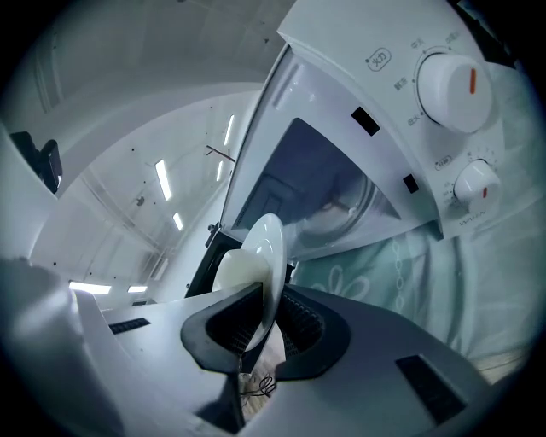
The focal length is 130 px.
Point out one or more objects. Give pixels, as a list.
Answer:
- food (231,272)

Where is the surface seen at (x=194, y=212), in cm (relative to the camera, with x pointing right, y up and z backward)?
(-315.7, 27.6, -488.8)

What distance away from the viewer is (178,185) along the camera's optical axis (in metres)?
3.56

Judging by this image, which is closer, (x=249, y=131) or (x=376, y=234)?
(x=249, y=131)

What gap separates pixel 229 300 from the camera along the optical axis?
72mm

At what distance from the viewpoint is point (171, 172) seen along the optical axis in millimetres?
3040

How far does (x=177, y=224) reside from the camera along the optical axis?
4294 mm

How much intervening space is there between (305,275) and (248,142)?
313mm

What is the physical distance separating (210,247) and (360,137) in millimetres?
330

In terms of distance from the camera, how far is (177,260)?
436.3 centimetres

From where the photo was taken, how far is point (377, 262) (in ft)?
0.53

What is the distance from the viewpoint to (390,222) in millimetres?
136

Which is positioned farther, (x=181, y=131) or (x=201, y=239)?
(x=201, y=239)

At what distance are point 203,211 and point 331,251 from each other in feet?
18.68

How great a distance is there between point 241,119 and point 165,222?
15.013ft

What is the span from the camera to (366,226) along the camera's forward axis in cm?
16.3

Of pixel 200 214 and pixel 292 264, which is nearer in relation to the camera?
pixel 292 264

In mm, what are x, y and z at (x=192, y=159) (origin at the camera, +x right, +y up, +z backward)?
(-2475, 1876, -3473)
